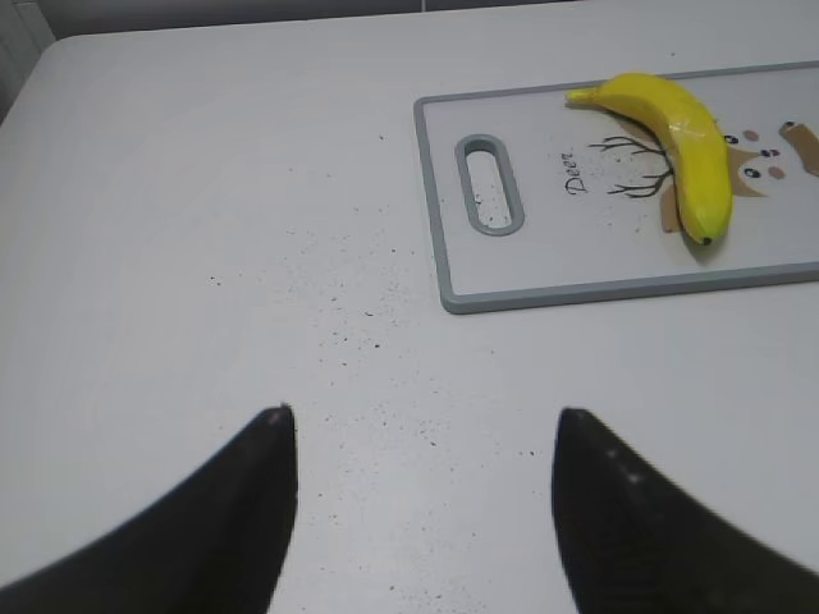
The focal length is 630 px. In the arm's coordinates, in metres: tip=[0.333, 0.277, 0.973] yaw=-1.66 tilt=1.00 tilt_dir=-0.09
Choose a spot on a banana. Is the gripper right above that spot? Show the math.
Banana: pixel (653, 101)
Going straight down, the gripper lands: below the picture
Gap right in the picture ≈ 0.176 m
Gap up in the picture ≈ 0.354 m
Picture right, in the arm's axes = (cos(yaw), sin(yaw)) = (cos(-1.66), sin(-1.66)) = (-0.089, -0.996)
Picture up, in the arm's axes = (-sin(yaw), cos(yaw)) = (0.996, -0.089)
Move = gap right * picture right + gap up * picture up = 0.176 * (-0.089, -0.996) + 0.354 * (0.996, -0.089) = (0.337, -0.207) m
New position = tip + move = (0.333, 0.277) + (0.337, -0.207) = (0.670, 0.070) m
Distance to move = sqrt(0.337^2 + (-0.207)^2) = 0.395 m
Lined up (within 0.02 m)? 0.395 >= 0.02, so no
